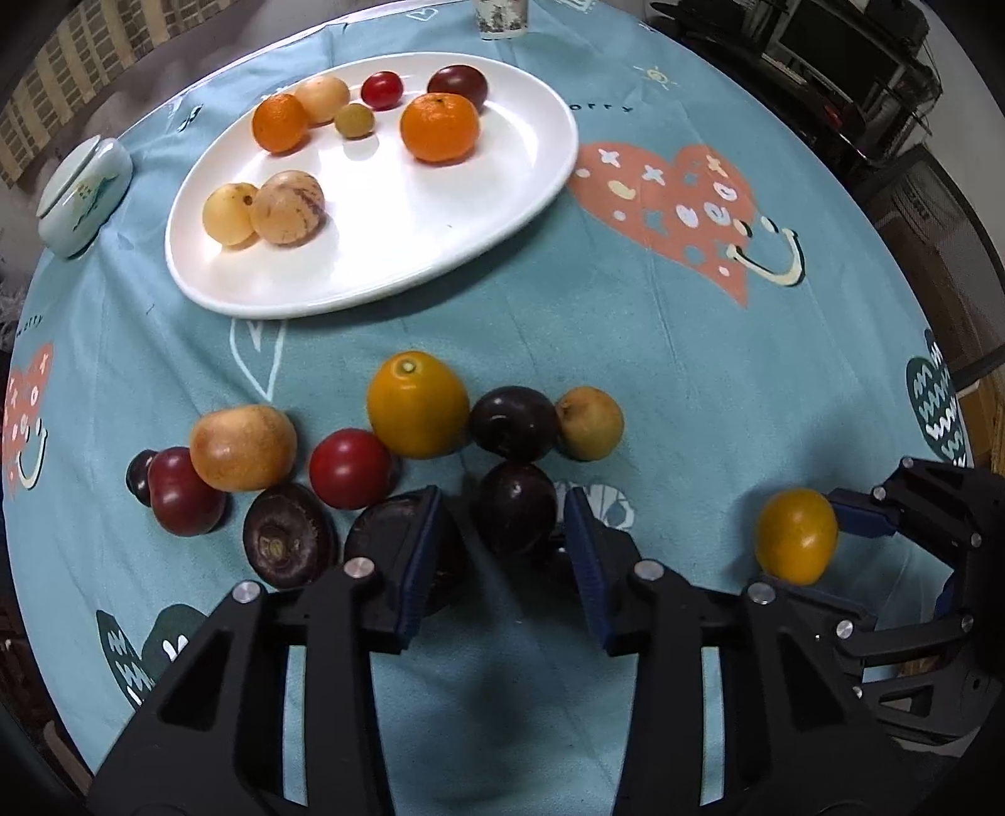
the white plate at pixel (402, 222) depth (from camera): 7 inches
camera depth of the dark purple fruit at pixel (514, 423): 5 inches
